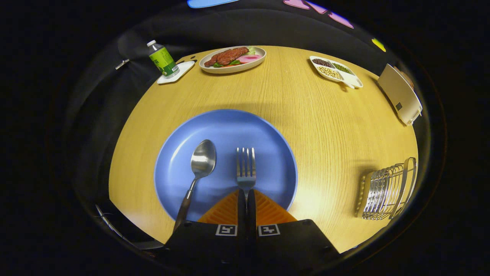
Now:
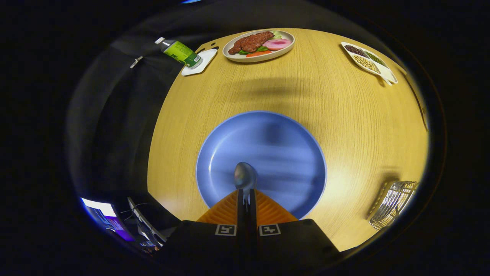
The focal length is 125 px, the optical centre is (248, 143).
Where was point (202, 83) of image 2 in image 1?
[173, 91]
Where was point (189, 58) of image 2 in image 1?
[168, 66]
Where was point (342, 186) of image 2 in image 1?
[315, 183]
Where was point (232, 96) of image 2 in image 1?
[199, 102]
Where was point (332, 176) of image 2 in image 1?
[301, 173]
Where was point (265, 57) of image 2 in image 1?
[236, 68]
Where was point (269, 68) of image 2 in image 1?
[237, 79]
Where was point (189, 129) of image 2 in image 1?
[153, 133]
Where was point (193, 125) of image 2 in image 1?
[157, 128]
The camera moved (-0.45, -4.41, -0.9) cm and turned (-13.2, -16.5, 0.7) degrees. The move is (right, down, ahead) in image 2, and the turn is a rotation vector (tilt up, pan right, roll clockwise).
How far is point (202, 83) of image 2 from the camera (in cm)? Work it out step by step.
In image 1: (173, 91)
Lens distortion: too large to triangulate
Depth ≈ 29.3 cm
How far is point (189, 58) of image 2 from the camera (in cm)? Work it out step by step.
In image 1: (168, 66)
Lens distortion: too large to triangulate
Depth ≈ 27.2 cm
